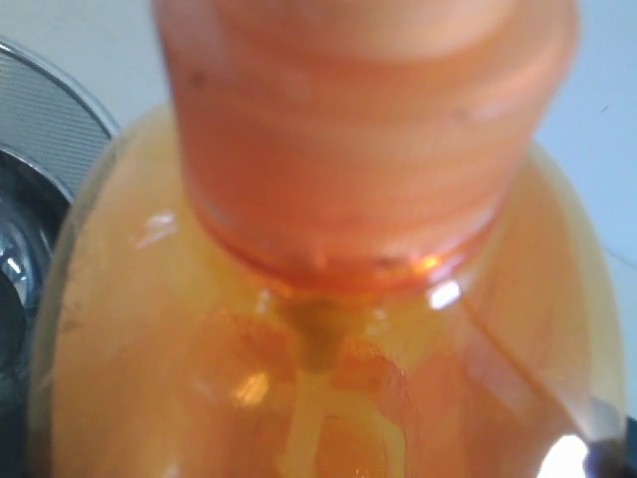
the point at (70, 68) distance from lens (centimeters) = 30.9
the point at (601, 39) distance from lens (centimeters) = 32.5
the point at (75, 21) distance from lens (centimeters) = 33.1
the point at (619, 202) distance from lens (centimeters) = 38.3
